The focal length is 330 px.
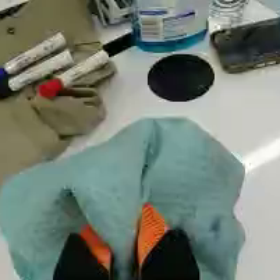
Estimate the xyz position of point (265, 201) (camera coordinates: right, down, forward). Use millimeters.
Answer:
(131, 65, 353)

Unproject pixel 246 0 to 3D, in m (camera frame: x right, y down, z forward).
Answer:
(0.148, -0.196, 0.492)

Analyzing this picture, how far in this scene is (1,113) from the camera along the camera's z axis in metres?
0.433

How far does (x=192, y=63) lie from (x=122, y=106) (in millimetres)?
120

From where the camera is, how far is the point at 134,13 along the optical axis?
46.4cm

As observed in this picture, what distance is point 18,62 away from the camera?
456 millimetres

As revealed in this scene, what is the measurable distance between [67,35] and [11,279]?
13.20 inches

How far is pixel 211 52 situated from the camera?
0.492m

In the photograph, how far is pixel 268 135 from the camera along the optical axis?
402 millimetres

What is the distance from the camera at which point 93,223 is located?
142 mm

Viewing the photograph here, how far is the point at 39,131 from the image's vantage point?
1.324ft

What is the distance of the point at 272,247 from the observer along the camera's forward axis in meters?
0.324

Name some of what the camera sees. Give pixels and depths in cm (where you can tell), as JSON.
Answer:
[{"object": "blue-green towel", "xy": [186, 172]}, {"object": "phone", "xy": [275, 42], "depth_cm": 47.5}]

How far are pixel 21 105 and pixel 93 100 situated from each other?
93 mm

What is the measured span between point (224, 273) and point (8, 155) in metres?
0.302
